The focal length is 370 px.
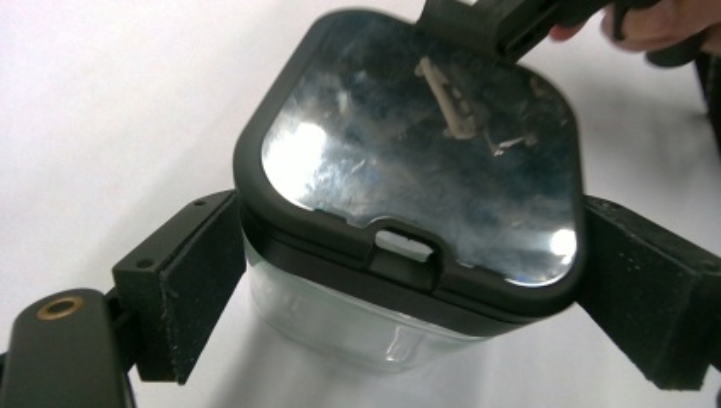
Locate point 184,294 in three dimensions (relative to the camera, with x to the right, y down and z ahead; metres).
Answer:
(-0.034, 0.018, 0.071)

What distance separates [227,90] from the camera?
19.3 cm

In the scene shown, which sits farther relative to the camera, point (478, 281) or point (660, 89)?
point (660, 89)

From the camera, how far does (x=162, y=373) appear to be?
0.225 feet

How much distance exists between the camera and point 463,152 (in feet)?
0.27

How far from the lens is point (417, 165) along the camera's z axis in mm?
77

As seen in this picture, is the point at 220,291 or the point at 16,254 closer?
the point at 220,291

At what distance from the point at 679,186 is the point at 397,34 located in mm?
231

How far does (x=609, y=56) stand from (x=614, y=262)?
0.969 ft

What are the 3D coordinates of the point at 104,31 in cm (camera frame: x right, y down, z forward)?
(-13.9, -9.4, 19.8)

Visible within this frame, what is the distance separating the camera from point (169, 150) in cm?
16.7

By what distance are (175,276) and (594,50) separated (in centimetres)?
35.0

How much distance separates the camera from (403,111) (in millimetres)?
78

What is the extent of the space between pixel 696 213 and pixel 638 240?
20.4 centimetres

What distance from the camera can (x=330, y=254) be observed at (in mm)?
68

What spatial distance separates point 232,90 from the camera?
0.19 m

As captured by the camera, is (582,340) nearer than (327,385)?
No
